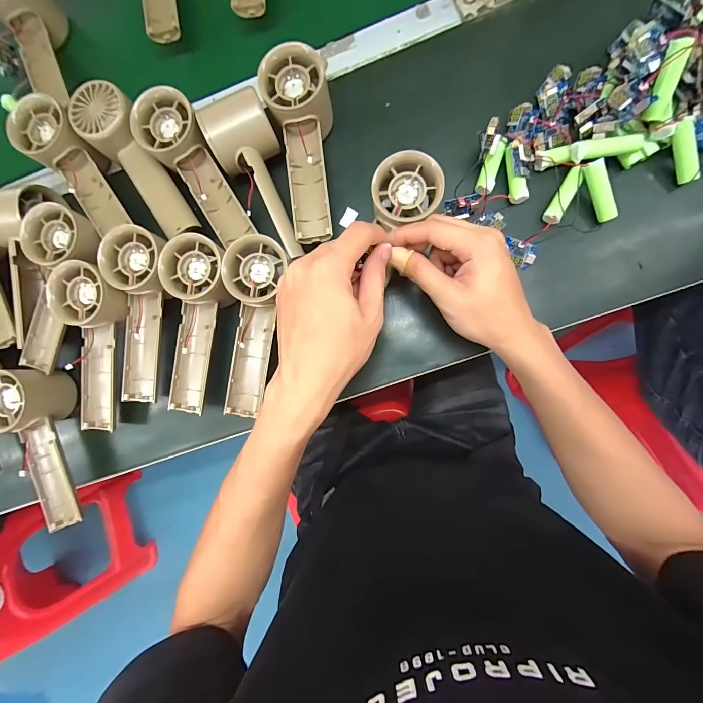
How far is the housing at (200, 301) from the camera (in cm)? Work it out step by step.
Endpoints: (185, 233), (200, 415)
Real size ≈ 16.7 cm
Size in the image = √((200 − 185)² + (415 − 233)²) = 183 px
Focal length ≈ 330 px
Depth = focal length × real size ÷ size in the image = 330 × 16.7 ÷ 183 = 30.1 cm
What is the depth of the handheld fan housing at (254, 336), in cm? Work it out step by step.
Endpoints: (260, 233), (227, 414)
Real size ≈ 16.5 cm
Size in the image = √((260 − 227)² + (414 − 233)²) = 184 px
Depth = focal length × real size ÷ size in the image = 330 × 16.5 ÷ 184 = 29.6 cm
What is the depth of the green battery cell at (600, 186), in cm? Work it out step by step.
Endpoints: (592, 161), (608, 221)
Real size ≈ 5.3 cm
Size in the image = √((608 − 592)² + (221 − 161)²) = 62 px
Depth = focal length × real size ÷ size in the image = 330 × 5.3 ÷ 62 = 28.2 cm
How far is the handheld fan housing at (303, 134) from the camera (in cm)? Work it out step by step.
Endpoints: (284, 42), (322, 242)
Real size ≈ 18.6 cm
Size in the image = √((322 − 284)² + (242 − 42)²) = 204 px
Depth = focal length × real size ÷ size in the image = 330 × 18.6 ÷ 204 = 30.1 cm
